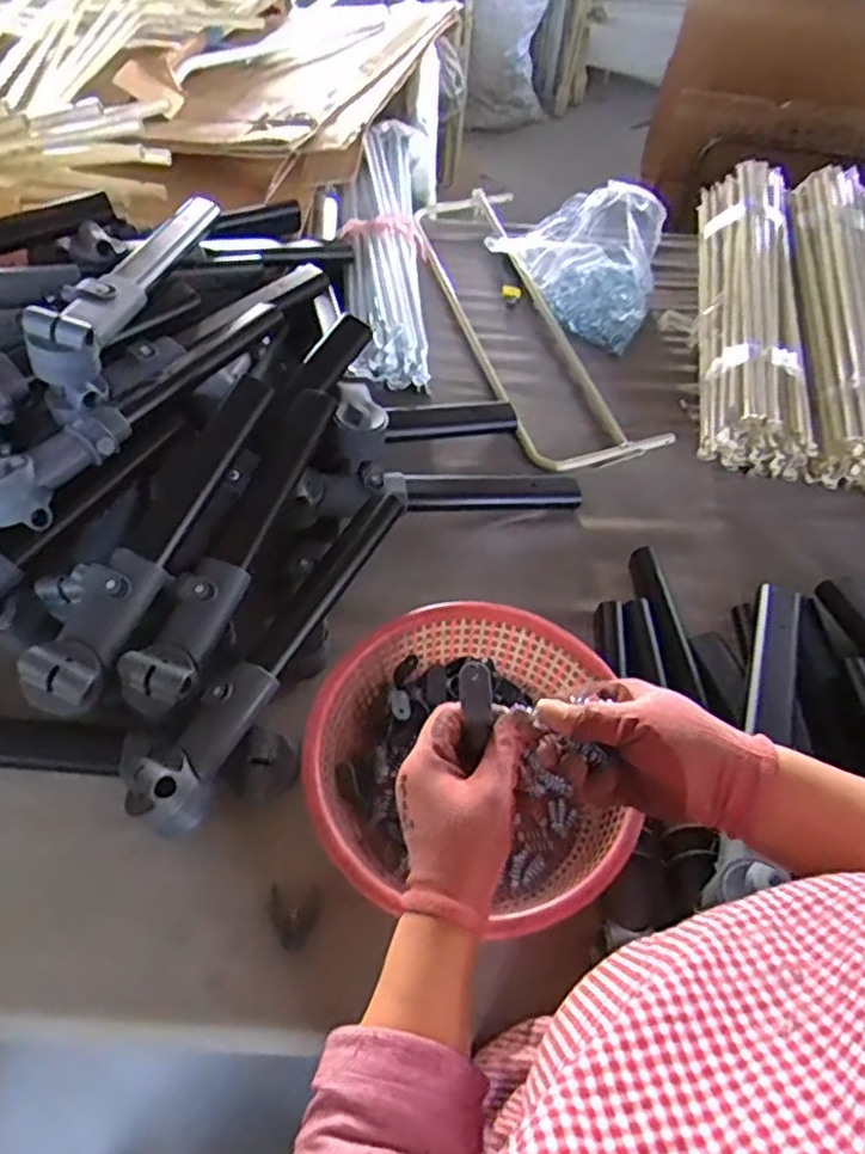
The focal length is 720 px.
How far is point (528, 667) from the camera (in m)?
0.642
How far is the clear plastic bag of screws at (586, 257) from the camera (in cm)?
115.2
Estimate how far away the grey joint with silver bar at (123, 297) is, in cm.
86.0
